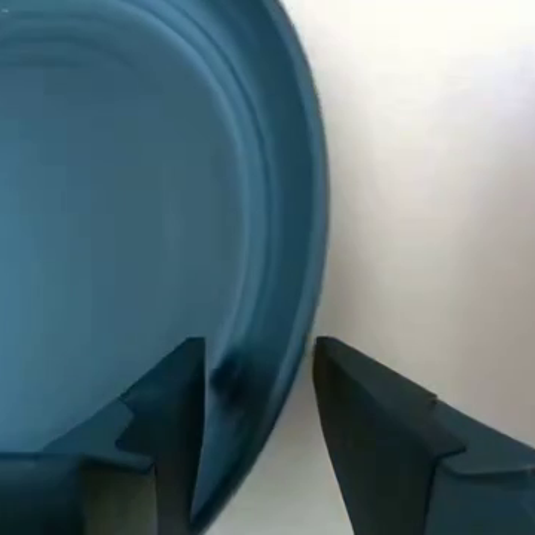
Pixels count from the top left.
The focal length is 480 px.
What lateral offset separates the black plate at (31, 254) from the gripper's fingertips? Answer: 6.5 cm left
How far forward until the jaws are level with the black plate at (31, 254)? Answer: Approximately 4.1 cm
